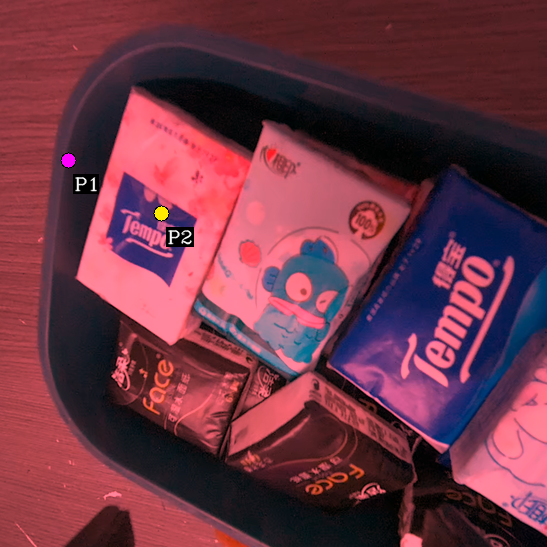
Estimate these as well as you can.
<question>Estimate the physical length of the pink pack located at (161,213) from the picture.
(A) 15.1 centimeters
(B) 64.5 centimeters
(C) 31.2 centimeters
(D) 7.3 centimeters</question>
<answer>D</answer>
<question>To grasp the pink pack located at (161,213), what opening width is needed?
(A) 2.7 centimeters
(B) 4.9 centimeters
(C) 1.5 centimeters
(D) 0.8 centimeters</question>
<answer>B</answer>
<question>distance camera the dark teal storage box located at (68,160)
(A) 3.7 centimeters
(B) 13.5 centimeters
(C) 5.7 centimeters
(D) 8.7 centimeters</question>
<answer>B</answer>
